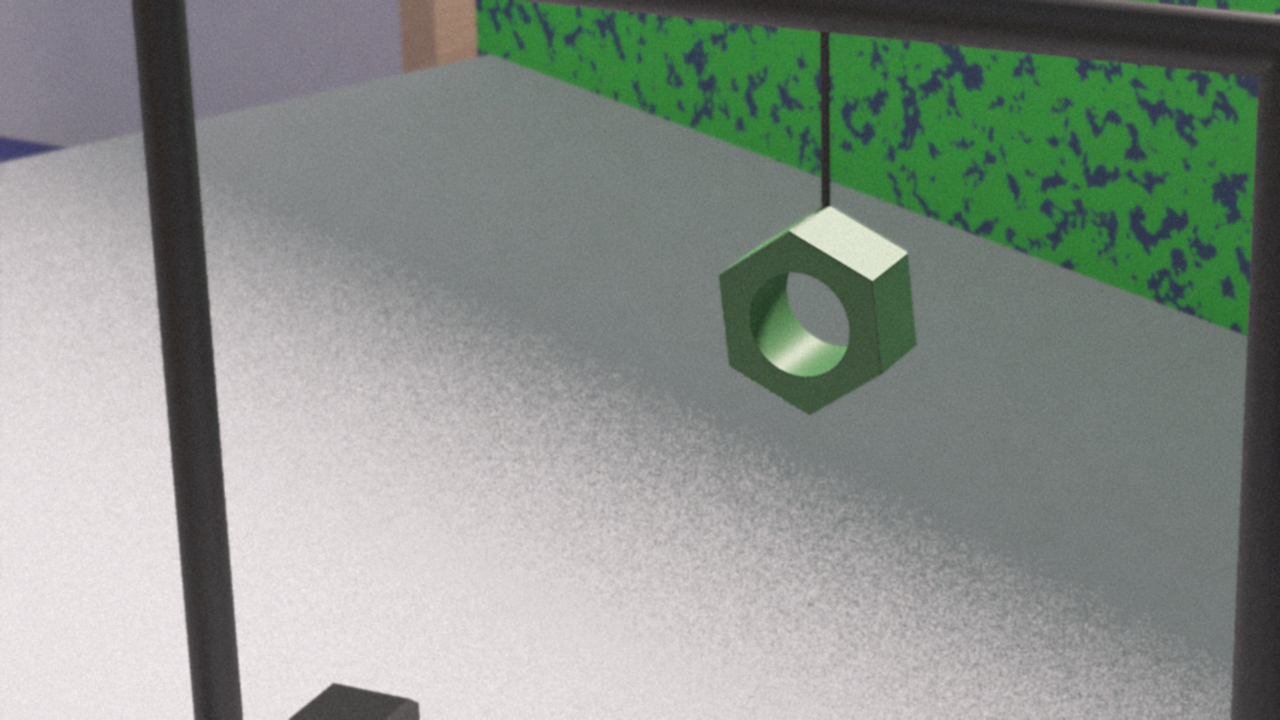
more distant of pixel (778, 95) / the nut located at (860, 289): pixel (778, 95)
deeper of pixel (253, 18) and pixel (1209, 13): pixel (253, 18)
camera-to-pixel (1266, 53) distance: 67 centimetres
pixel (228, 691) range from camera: 87 centimetres
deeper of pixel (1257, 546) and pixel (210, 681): pixel (210, 681)
